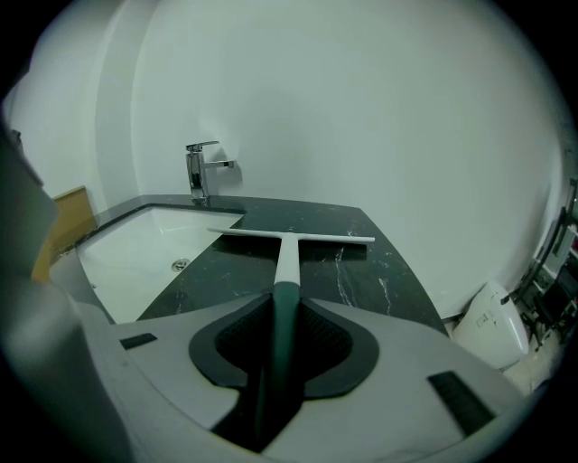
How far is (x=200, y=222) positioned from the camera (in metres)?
0.34

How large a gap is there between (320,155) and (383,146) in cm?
17.8

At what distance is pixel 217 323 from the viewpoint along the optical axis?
5.9 centimetres

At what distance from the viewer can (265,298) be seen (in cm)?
9.5

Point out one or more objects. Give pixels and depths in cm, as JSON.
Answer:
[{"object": "dark green handle", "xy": [285, 298], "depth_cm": 10.0}, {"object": "blade", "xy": [298, 236], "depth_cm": 17.7}]

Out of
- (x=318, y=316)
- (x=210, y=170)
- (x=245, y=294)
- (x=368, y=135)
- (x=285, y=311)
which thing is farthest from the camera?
(x=210, y=170)

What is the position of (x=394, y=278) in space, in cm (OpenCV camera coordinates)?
(12.7, 5.8, 13.3)

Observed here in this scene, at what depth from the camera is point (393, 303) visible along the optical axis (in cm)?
10.4

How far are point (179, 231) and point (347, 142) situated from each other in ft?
1.84

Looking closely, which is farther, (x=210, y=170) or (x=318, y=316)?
(x=210, y=170)

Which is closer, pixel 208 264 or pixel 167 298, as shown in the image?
pixel 167 298

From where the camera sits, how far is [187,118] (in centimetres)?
32.5

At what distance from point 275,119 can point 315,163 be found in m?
0.16

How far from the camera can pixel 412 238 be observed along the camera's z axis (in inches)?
15.00

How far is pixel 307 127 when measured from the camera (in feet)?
1.01

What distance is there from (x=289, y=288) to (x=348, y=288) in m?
0.06

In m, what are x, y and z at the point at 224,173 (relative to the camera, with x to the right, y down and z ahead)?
(-0.205, -0.183, 0.399)

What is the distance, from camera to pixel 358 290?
0.396 ft
